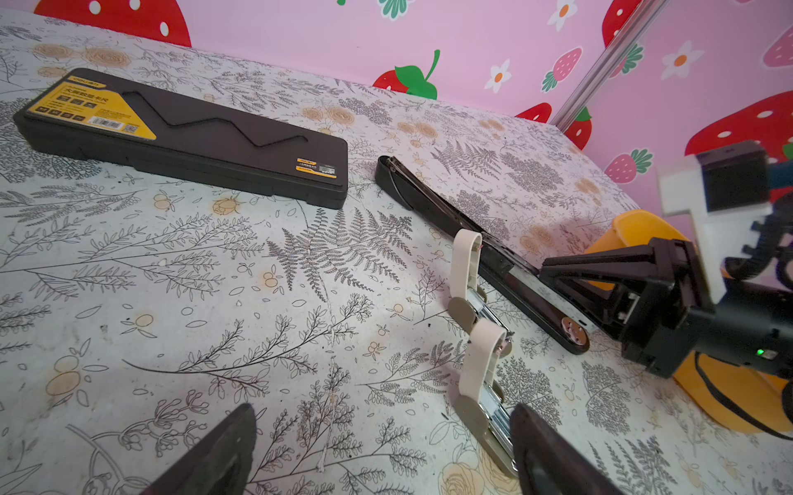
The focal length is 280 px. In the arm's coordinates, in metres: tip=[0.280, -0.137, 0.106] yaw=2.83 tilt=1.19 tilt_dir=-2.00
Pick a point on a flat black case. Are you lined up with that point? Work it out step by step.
Flat black case: at (184, 137)
Going straight down, the gripper lands at: (335, 461)
Gap right in the picture ≈ -0.160 m
Gap up in the picture ≈ 0.211 m
Picture right, in the arm's axes = (cos(yaw), sin(yaw)) = (cos(2.83), sin(2.83)) = (-0.952, 0.307)
Picture up, in the arm's axes = (-sin(yaw), cos(yaw)) = (-0.307, -0.952)
Move = gap right × picture right + gap up × picture up = -0.160 × (-0.952, 0.307) + 0.211 × (-0.307, -0.952) = (0.088, -0.250) m
New position = tip + move = (0.280, -0.137) + (0.088, -0.250) = (0.368, -0.387) m
Distance to move = √(0.088² + (-0.250)²) = 0.265 m
Lined up (within 0.02 m)? 0.265 ≥ 0.02, so no
